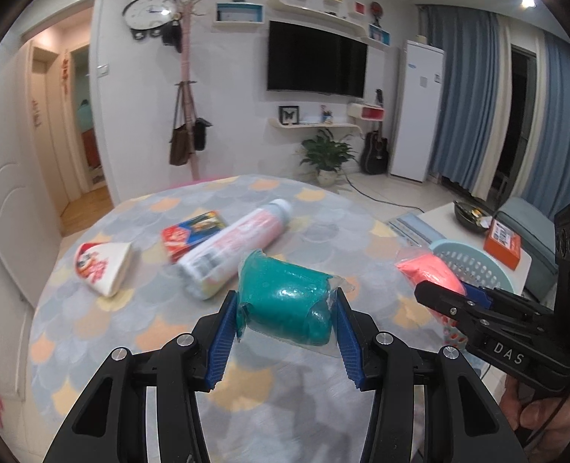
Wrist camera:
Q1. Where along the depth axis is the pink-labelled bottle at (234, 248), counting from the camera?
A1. ~0.230 m

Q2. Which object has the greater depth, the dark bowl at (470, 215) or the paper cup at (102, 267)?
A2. the dark bowl

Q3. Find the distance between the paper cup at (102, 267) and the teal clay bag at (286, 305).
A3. ~0.249 m

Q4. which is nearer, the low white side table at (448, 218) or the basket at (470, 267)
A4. the basket

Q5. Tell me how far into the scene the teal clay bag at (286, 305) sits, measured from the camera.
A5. ~0.097 m

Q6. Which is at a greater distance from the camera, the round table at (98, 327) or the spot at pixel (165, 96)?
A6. the spot at pixel (165, 96)

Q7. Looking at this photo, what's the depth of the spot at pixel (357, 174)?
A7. ~2.437 m

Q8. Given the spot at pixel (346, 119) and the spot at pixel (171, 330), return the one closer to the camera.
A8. the spot at pixel (171, 330)

